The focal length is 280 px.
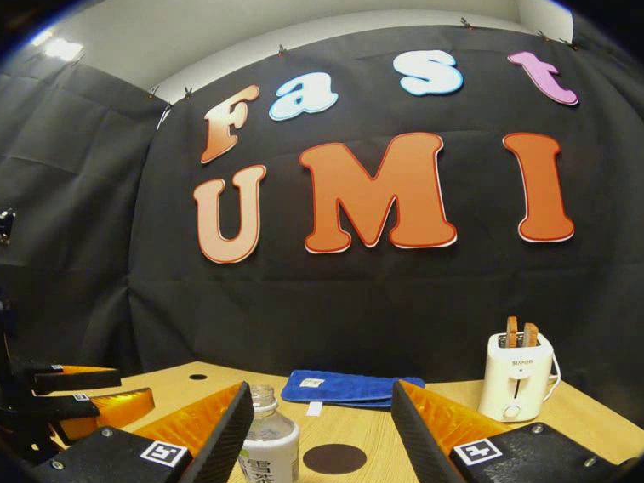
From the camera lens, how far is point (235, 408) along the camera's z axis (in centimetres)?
10.3

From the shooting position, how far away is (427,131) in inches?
24.29

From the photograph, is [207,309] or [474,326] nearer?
[474,326]

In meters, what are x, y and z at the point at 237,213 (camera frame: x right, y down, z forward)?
(-0.252, -0.098, 0.798)

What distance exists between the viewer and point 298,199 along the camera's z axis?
714 mm

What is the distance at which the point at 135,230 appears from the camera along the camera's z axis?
100.7 centimetres

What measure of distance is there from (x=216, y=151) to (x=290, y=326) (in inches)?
29.43

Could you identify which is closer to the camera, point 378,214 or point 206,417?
point 206,417

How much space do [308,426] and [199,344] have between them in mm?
550

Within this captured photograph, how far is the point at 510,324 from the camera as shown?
39.9 cm

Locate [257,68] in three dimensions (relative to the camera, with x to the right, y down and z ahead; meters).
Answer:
(-0.295, -0.941, 1.024)

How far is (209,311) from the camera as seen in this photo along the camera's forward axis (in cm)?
78.2

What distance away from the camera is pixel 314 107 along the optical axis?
799mm

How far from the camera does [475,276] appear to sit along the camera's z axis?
0.520 m

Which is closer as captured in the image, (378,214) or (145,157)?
(378,214)

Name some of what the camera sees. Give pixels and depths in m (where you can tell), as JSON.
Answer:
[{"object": "dark round coaster", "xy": [334, 458], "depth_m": 0.279}, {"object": "blue cloth", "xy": [351, 387], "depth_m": 0.523}, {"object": "water bottle", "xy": [273, 457]}, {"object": "toaster", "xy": [519, 374], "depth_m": 0.295}]

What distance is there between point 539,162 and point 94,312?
1.477m

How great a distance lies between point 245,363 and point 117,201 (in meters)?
0.942
